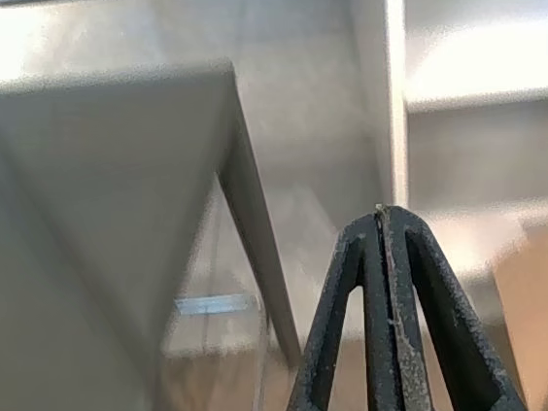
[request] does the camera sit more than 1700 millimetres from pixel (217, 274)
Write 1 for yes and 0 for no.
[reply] 0
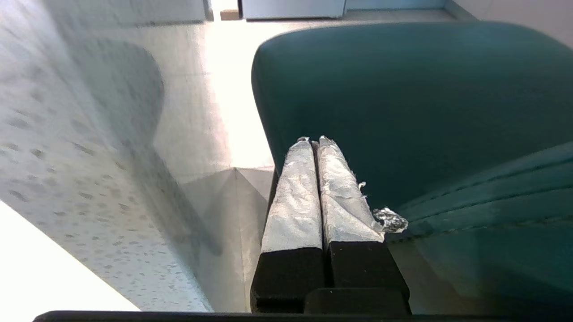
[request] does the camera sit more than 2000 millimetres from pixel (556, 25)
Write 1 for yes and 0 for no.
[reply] 0
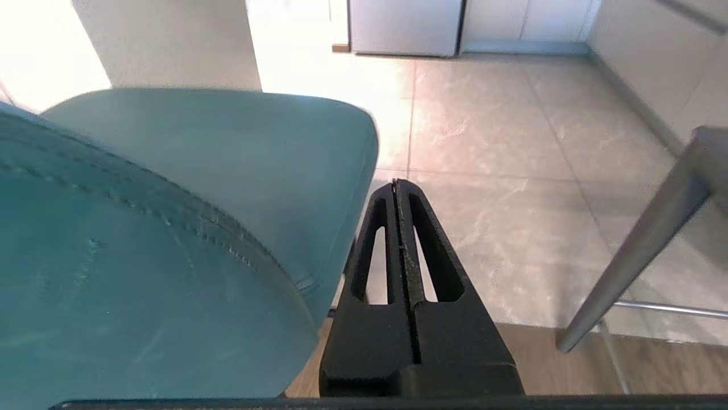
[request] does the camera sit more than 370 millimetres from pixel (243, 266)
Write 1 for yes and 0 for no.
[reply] 0
